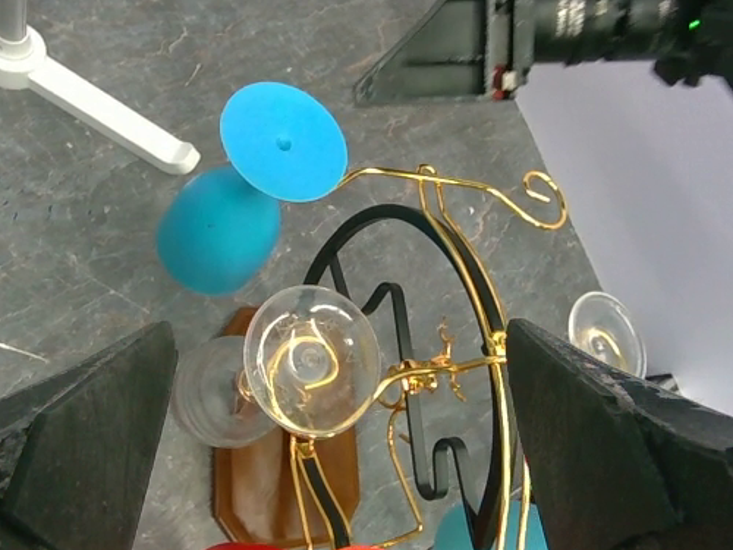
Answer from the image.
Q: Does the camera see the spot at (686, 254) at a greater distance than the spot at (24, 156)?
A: yes
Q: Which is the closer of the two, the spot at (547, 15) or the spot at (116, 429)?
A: the spot at (116, 429)
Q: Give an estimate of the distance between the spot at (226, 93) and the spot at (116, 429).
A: approximately 55.8 centimeters
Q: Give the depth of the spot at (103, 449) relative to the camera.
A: approximately 10.4 centimeters
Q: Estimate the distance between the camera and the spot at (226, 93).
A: approximately 60.8 centimeters
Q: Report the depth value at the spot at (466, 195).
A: approximately 74.9 centimeters
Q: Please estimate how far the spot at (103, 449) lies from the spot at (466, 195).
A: approximately 68.3 centimeters
